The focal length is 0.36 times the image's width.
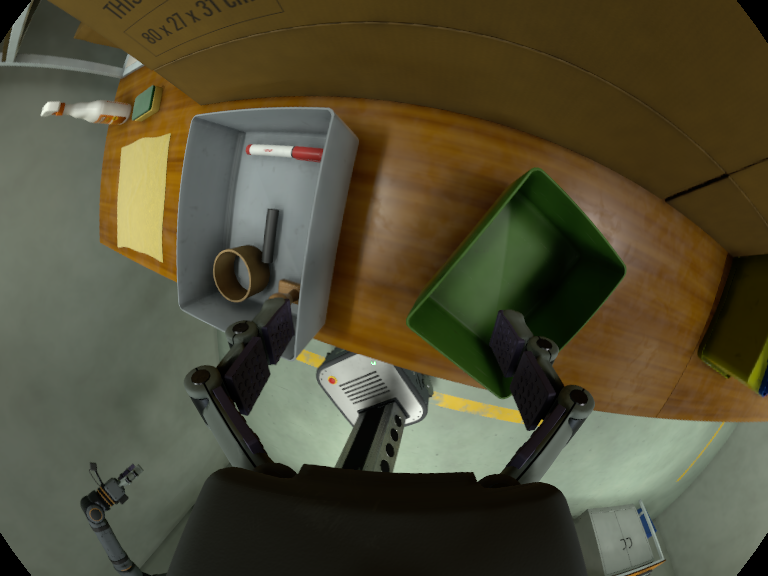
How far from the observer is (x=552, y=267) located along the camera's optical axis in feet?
1.030

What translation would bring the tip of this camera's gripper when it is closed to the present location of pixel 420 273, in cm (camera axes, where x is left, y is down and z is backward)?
(-4.3, -3.7, -22.0)

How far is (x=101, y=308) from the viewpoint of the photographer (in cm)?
73.2

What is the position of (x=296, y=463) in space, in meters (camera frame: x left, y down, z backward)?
(0.719, 1.441, -1.856)

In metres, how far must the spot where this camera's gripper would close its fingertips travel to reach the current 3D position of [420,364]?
0.279

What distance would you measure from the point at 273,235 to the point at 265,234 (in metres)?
0.012

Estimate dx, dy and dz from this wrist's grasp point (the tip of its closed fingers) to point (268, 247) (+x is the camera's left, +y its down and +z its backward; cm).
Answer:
(17.4, -7.7, -23.7)

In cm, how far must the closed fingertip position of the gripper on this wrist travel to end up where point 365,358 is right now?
102.1

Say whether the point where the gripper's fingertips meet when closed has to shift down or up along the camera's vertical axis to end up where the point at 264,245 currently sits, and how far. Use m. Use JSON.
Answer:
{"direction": "up", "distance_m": 0.080}

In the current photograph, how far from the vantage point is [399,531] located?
0.107ft

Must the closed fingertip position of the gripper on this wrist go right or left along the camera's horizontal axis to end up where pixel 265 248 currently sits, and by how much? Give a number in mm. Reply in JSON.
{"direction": "left", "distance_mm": 179}

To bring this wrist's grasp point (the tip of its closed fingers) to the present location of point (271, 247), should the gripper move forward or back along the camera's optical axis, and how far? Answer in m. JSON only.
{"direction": "forward", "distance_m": 0.240}

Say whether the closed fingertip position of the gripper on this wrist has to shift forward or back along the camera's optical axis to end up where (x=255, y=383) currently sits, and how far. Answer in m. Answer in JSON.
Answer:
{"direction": "back", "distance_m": 0.041}

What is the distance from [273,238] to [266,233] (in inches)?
0.51

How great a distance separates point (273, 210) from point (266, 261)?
0.077 metres

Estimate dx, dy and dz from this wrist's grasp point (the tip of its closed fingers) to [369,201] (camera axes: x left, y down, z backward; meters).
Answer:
(0.024, -0.131, -0.209)

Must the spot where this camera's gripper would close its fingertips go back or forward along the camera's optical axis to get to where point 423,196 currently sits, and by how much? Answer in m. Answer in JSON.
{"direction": "forward", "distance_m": 0.192}

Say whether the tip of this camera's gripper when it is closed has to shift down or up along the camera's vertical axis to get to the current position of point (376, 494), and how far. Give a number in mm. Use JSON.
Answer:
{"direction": "down", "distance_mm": 21}

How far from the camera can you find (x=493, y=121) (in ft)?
0.915

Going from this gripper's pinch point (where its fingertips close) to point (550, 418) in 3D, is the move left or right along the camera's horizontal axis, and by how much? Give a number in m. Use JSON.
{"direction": "right", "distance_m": 0.048}
